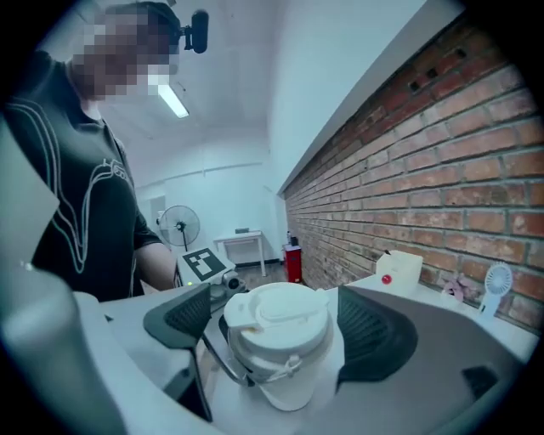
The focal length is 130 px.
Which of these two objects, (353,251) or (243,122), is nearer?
(353,251)

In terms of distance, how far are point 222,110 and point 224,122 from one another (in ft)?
1.198

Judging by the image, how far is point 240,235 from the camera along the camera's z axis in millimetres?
2113

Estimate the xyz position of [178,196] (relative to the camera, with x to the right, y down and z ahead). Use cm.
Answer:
(-191.6, -50.9, 224.6)

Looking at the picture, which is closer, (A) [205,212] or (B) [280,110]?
(B) [280,110]

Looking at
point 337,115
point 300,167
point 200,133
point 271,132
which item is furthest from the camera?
point 200,133

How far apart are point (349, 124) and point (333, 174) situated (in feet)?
1.037

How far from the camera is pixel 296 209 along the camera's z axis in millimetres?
1724

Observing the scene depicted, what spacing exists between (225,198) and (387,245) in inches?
95.74

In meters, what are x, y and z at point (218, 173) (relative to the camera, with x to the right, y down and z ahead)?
(-1.045, -0.940, 2.321)

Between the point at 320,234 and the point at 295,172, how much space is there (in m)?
0.660

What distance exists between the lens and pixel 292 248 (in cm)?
170.9

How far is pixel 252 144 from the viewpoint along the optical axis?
7.736ft

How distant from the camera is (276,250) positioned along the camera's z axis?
246.7cm

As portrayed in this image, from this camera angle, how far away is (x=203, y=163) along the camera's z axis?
226.9cm

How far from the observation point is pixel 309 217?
4.132 ft

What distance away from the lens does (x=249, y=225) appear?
240.8 centimetres
